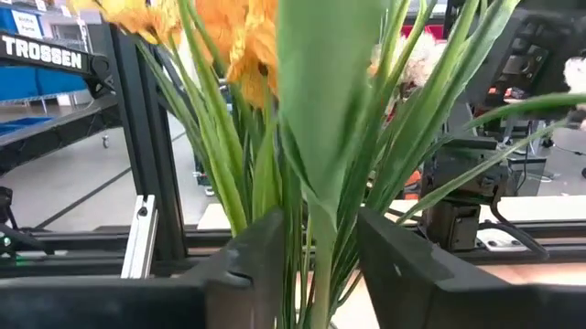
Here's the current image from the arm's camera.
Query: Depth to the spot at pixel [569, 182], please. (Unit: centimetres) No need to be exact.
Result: The distance between the lens and the spot at pixel [569, 182] is 255cm.
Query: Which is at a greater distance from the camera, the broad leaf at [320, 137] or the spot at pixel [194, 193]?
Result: Of the broad leaf at [320, 137] and the spot at pixel [194, 193], the one farther from the camera is the spot at pixel [194, 193].
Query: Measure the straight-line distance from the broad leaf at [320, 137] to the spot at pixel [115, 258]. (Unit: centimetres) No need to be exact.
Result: A straight line from the broad leaf at [320, 137] to the spot at pixel [115, 258] would be 35cm long.
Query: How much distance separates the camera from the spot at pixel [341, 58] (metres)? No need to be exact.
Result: The distance between the lens and the spot at pixel [341, 58] is 0.08m.
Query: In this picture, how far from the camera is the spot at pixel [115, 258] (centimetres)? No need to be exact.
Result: The z-distance from the camera to the spot at pixel [115, 258] is 34cm.
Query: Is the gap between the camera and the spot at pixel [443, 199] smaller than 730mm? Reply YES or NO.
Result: YES.
